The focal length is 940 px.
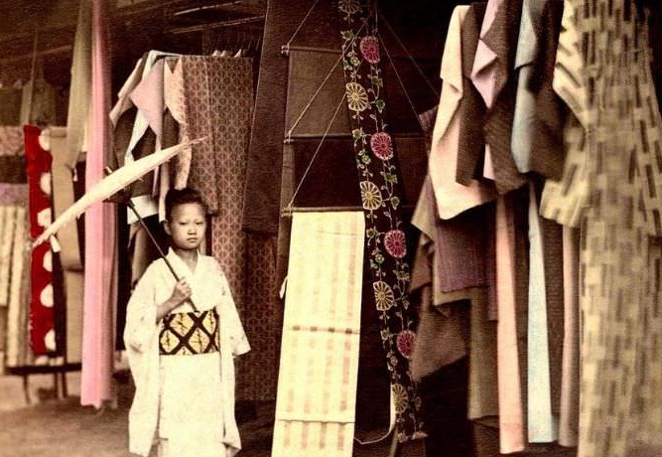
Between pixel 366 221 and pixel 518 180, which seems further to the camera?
pixel 366 221

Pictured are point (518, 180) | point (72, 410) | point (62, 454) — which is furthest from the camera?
point (72, 410)

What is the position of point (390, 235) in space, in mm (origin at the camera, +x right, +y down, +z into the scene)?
(283, 35, 4451)

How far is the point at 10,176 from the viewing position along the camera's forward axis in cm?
617

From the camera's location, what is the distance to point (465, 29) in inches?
152

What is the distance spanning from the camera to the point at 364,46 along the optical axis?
14.7 feet

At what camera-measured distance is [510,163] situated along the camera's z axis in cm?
371

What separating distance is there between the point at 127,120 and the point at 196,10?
2.53ft

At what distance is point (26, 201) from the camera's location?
616 cm

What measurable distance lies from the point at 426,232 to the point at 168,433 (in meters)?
1.38

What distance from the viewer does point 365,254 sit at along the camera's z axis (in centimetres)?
441

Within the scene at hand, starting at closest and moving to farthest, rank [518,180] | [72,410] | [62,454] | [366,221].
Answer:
[518,180] < [366,221] < [62,454] < [72,410]

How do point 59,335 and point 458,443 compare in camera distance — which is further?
point 59,335

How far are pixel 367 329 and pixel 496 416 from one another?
74 cm

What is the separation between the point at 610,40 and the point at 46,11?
10.0 feet

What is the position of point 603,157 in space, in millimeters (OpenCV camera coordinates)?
(1080, -281, 3702)

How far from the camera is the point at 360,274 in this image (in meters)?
4.14

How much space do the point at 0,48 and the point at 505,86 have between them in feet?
12.4

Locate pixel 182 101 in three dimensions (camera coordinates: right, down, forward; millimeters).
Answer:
(-709, -603, 4470)

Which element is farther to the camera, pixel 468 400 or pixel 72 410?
pixel 72 410

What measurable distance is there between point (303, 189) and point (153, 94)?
0.87m

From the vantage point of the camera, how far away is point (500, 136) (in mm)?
3729

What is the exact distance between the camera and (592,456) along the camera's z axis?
3.73 m
